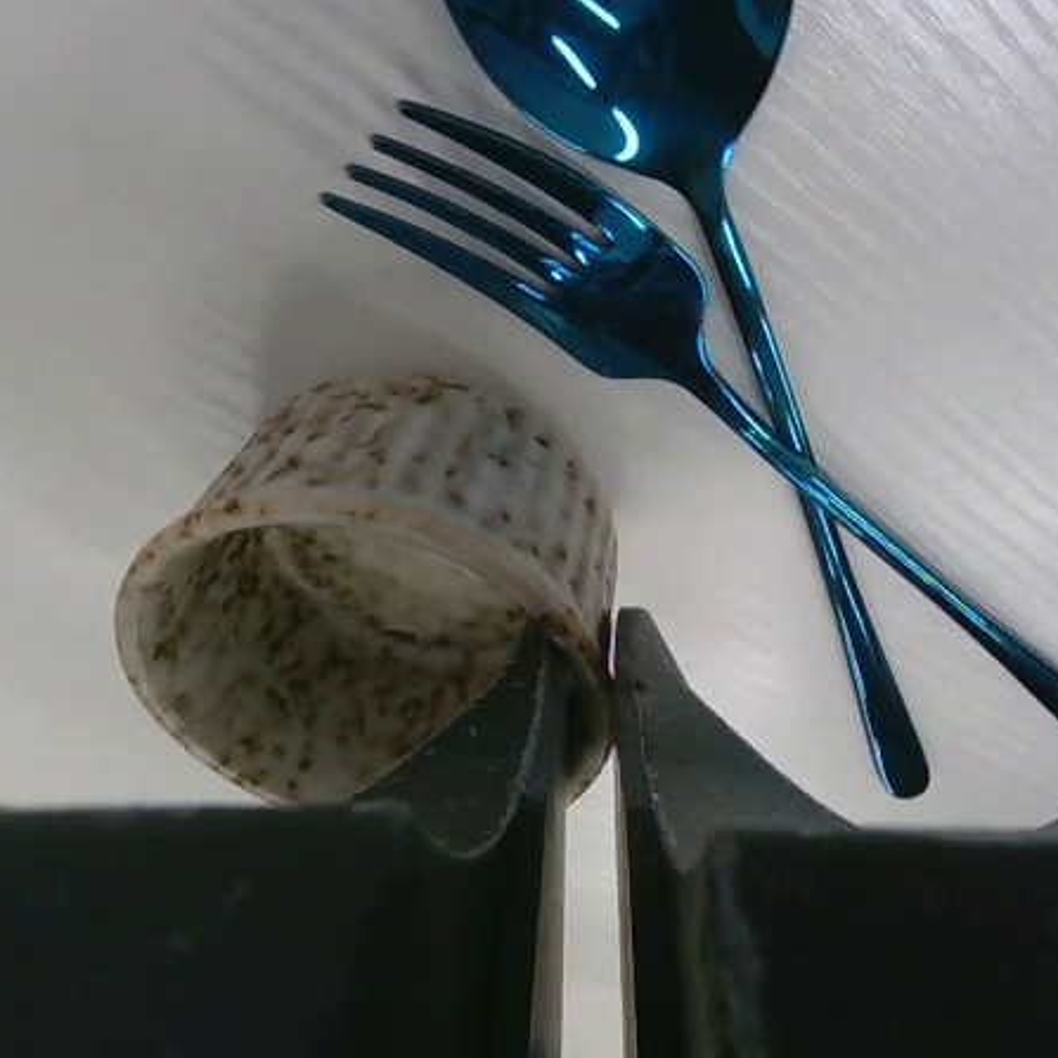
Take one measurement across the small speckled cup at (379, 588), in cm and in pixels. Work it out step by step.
Actual size ≈ 7.0 cm
Edges: (117, 599), (614, 580)
Apparent size = √((614 - 117)² + (599 - 580)²) = 497 px
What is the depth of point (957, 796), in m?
0.222
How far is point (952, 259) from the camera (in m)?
0.137
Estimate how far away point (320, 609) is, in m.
0.165
